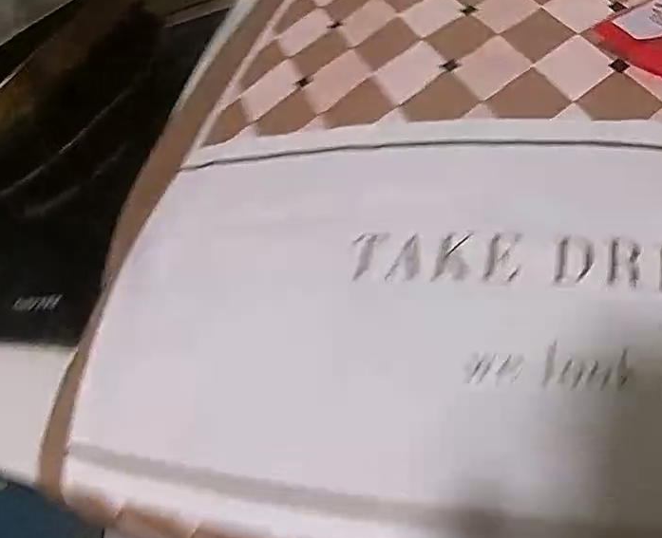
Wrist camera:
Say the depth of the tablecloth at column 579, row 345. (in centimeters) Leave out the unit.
25.8

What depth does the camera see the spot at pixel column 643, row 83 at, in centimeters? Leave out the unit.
34.5

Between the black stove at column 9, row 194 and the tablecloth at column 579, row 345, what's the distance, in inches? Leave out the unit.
20.3

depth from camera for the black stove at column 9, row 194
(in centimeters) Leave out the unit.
50.7

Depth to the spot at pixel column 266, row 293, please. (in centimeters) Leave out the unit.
35.1

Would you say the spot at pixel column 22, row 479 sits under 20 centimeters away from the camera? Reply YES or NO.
NO

